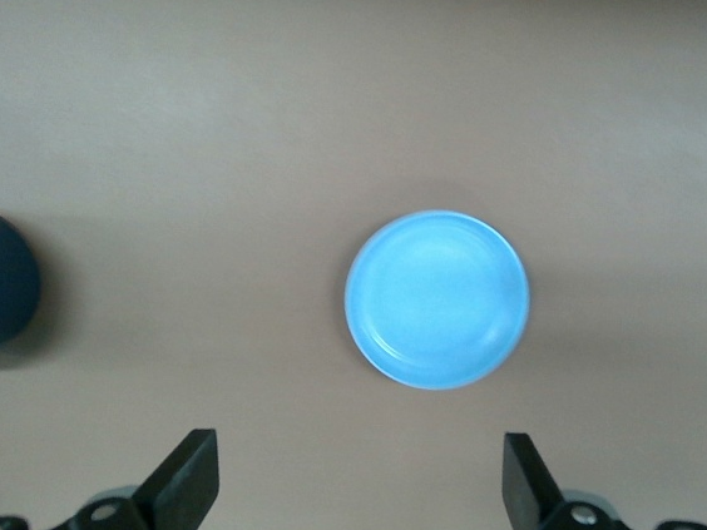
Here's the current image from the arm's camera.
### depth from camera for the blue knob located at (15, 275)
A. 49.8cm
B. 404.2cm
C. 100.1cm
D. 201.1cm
A

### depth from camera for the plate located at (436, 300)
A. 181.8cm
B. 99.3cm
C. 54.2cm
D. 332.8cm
C

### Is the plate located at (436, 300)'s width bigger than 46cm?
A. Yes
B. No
B

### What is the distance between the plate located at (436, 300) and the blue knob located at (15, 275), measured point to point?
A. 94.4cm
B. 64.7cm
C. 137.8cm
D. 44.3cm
D

